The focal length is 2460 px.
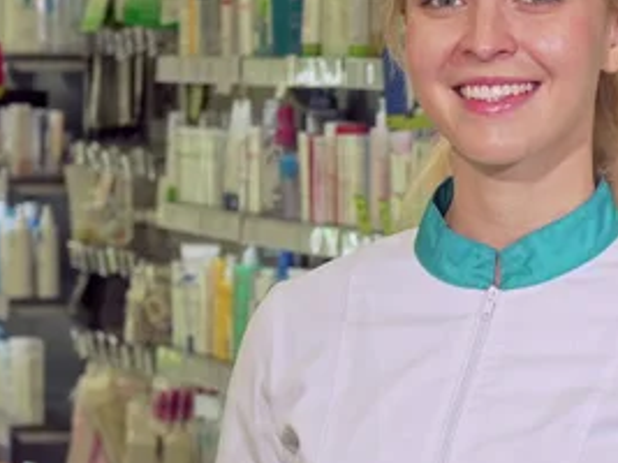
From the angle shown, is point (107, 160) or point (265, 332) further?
point (107, 160)

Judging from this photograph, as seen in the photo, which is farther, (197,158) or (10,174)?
(10,174)

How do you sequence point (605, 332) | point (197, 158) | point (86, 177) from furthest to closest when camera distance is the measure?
point (86, 177)
point (197, 158)
point (605, 332)

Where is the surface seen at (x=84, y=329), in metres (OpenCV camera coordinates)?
(-0.66, 0.29, 7.33)

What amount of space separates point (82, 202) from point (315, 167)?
2041 millimetres

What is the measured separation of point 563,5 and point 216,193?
13.1 feet

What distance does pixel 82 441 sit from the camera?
7.18 m

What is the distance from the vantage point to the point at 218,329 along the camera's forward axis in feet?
19.8

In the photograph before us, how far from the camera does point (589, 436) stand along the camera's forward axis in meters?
1.99

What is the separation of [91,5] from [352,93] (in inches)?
60.9

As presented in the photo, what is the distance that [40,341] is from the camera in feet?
26.5

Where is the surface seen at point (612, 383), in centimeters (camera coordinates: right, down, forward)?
(25, 12, 201)

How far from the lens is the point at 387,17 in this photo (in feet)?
7.90

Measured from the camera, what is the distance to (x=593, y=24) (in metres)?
2.14

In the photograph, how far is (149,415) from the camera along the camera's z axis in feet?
21.6

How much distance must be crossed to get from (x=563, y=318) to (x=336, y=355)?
0.71 ft

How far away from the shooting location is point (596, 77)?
2.14 metres

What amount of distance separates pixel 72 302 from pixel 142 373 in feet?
2.31

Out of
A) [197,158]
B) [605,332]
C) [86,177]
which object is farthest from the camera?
[86,177]

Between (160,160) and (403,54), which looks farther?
(160,160)

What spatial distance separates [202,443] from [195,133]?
785 mm

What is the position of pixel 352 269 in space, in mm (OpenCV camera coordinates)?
(39, 34, 2207)

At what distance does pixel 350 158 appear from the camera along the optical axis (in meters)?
5.23
